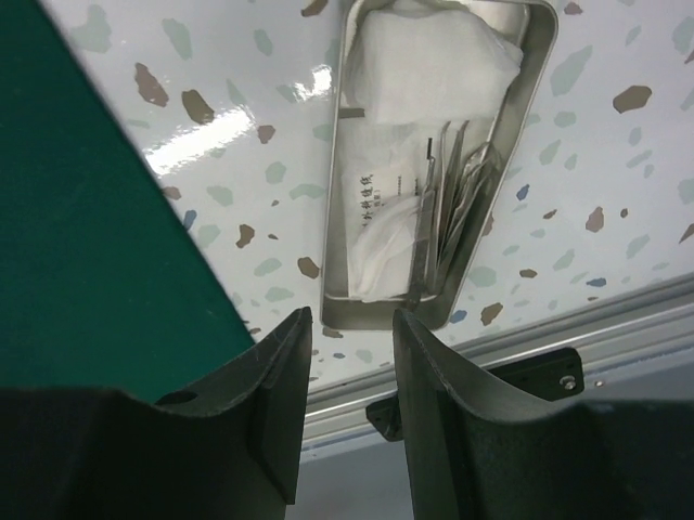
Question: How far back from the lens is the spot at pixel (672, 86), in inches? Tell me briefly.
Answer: Roughly 8.6 inches.

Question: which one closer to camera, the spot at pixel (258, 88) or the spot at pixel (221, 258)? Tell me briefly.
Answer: The nearer one is the spot at pixel (258, 88).

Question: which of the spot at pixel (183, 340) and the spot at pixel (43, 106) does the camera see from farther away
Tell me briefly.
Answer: It would be the spot at pixel (183, 340).

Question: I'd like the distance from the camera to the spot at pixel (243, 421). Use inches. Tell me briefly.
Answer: Estimated at 2.4 inches.

